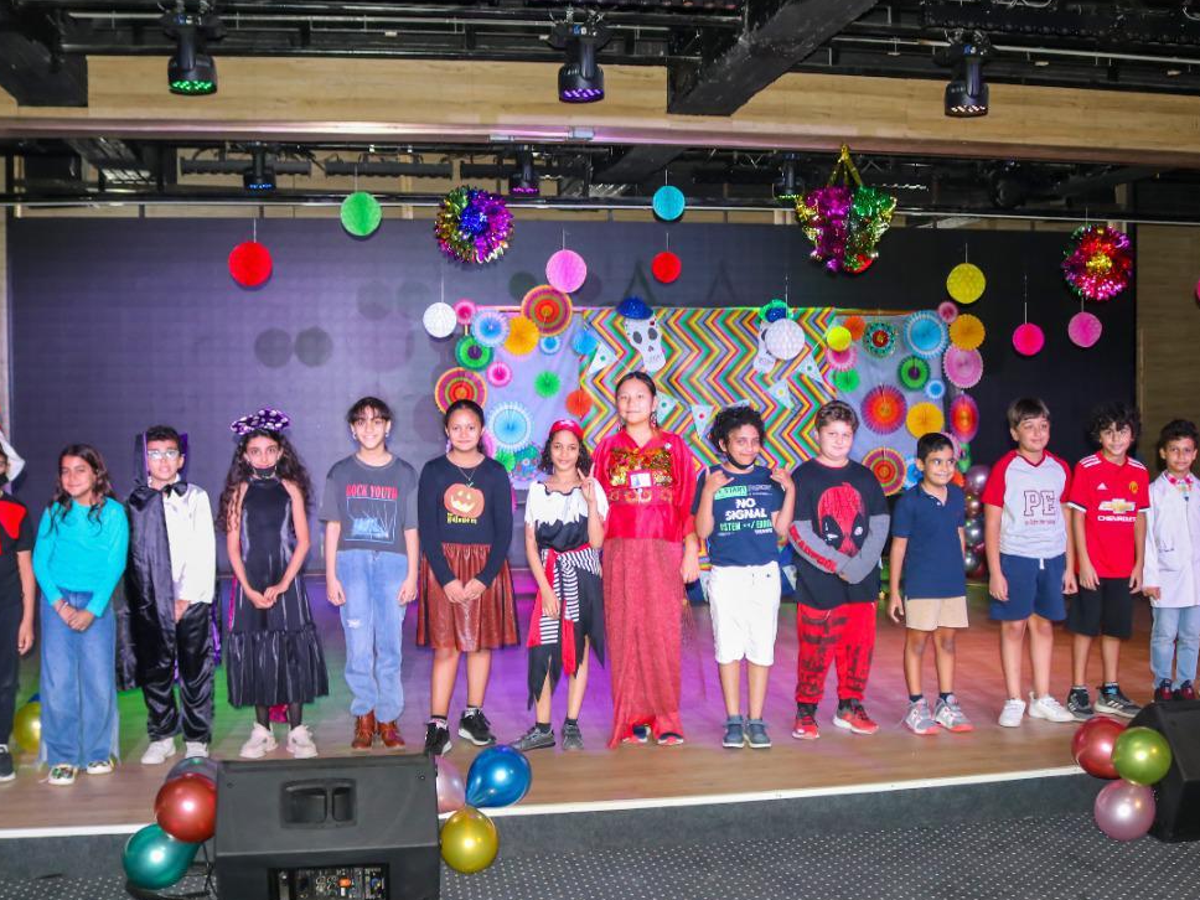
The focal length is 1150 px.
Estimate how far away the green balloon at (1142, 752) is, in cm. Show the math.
Edge pixels: (1142, 726), (1142, 786)
True size ~ 19.5 cm
Size in pixels = 786 - 726 = 60 px
Depth = focal length * true size / size in pixels = 1150 * 19.5 / 60 = 373.8 cm
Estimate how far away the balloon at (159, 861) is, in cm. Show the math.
Edge pixels: (124, 845), (184, 875)
True size ~ 19.9 cm
Size in pixels = sqrt((184 - 124)**2 + (875 - 845)**2) = 67 px
Depth = focal length * true size / size in pixels = 1150 * 19.9 / 67 = 341.6 cm
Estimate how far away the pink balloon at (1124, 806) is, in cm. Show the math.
Edge pixels: (1124, 779), (1124, 841)
True size ~ 20.6 cm
Size in pixels = 841 - 779 = 62 px
Depth = focal length * true size / size in pixels = 1150 * 20.6 / 62 = 382.1 cm
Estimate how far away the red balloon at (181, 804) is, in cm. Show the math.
Edge pixels: (187, 774), (187, 843)
True size ~ 20.4 cm
Size in pixels = 843 - 774 = 69 px
Depth = focal length * true size / size in pixels = 1150 * 20.4 / 69 = 340.0 cm
